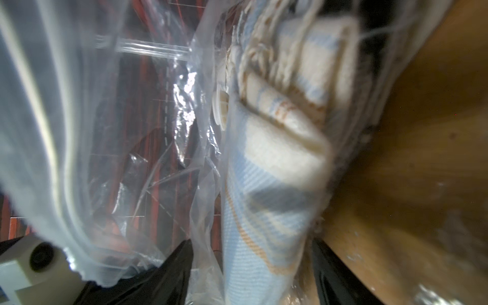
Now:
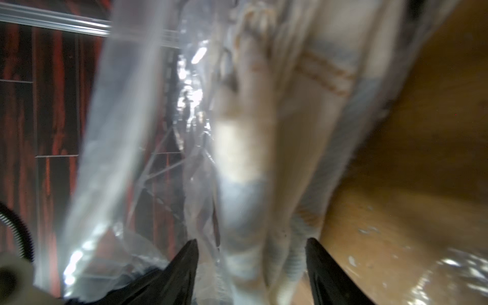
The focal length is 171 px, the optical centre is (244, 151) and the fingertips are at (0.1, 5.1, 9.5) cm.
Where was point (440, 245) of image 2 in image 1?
[411, 281]
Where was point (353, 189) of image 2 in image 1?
[343, 212]
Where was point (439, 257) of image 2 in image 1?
[413, 293]
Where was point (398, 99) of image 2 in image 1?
[379, 125]
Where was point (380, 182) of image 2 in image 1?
[364, 208]
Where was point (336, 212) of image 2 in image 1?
[328, 234]
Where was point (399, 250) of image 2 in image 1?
[378, 282]
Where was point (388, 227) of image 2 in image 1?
[369, 256]
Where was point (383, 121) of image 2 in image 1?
[365, 147]
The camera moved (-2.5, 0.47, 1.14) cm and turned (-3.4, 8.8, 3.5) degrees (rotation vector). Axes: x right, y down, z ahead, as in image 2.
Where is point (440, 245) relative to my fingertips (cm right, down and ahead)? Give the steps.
Match in image 1: (411, 281)
Lens distortion: small
With the camera's turn undone = (411, 281) rotated by (3.4, -8.8, -3.5) degrees = (367, 243)
Parallax in x = 367 - 440 = -73 px
Pixels from centre = 367 - 244 = 123 px
Depth = (focal length * move right - pixels from centre * move ahead) / parallax = (171 * (-2.5) - 123 * 1.14) / (-73) = (-427.5 - 140.22) / (-73) = -567.72 / (-73) = 7.8 cm
Right of the camera ≈ 8.9 cm
Down from the camera ≈ 4.0 cm
From the fingertips = (right, down, depth) - fingertips = (8.9, 4.0, 7.8) - (0.1, 5.1, 9.5) = (8.8, -1.1, -1.7) cm
Would closing now pinch that exact spot? no
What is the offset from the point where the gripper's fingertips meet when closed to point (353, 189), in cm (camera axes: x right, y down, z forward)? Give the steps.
Match in image 1: (343, 212)
Lens distortion: small
With the camera's turn undone = (343, 212) rotated by (3.4, -8.8, -3.5) degrees = (312, 192)
Parallax in x = 312 - 353 = -41 px
Pixels from centre = 312 - 244 = 68 px
Depth = (focal length * move right - pixels from centre * move ahead) / parallax = (171 * (-2.5) - 68 * 1.14) / (-41) = (-427.5 - 77.52) / (-41) = -505.02 / (-41) = 12.3 cm
Right of the camera ≈ 7.9 cm
Down from the camera ≈ 2.5 cm
From the fingertips = (right, down, depth) - fingertips = (7.9, 2.5, 12.3) - (0.1, 5.1, 9.5) = (7.8, -2.6, 2.8) cm
Would closing now pinch that exact spot? no
